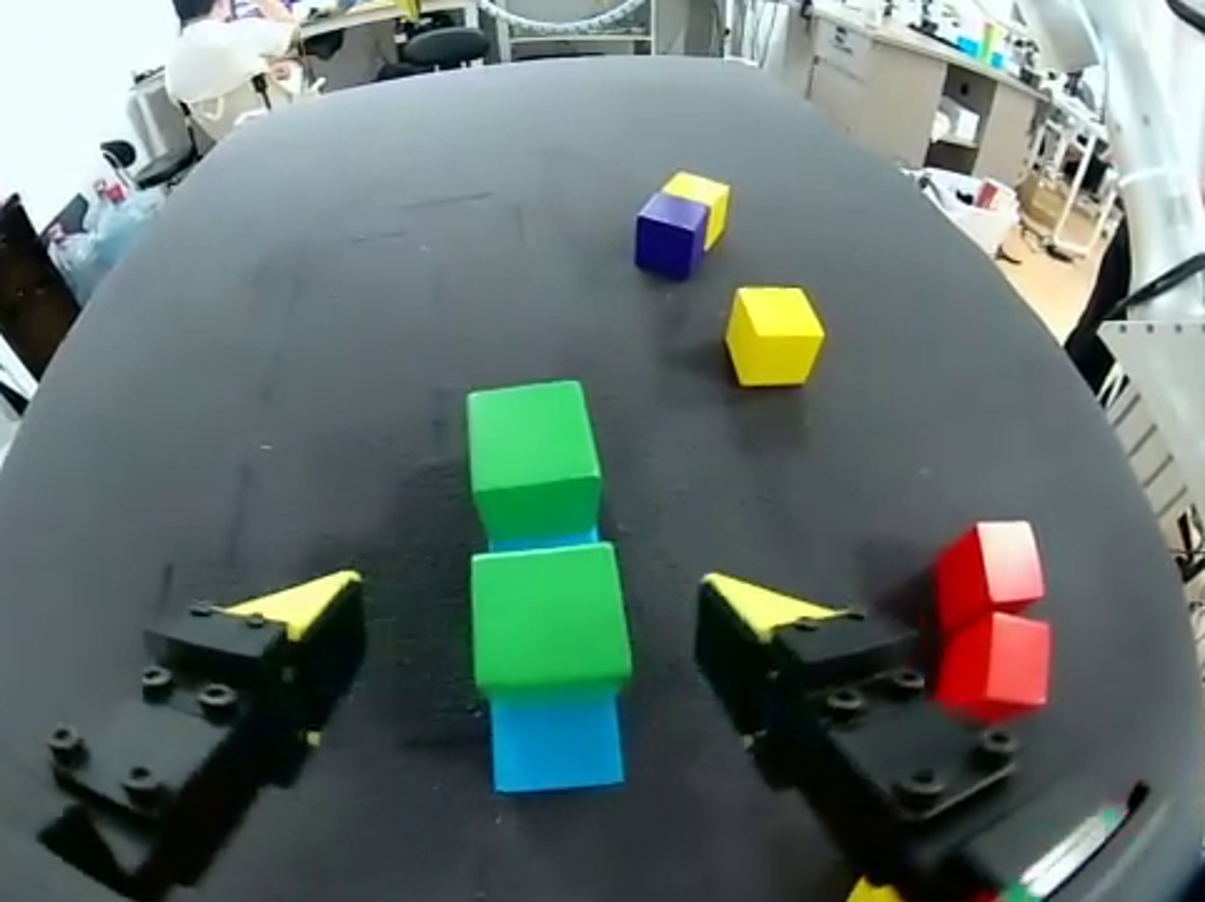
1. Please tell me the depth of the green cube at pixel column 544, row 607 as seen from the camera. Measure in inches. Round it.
4 inches
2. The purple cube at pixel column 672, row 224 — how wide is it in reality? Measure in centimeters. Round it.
3 centimeters
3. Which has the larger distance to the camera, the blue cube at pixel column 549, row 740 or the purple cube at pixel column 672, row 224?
The purple cube
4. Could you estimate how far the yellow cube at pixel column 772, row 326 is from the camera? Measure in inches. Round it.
8 inches
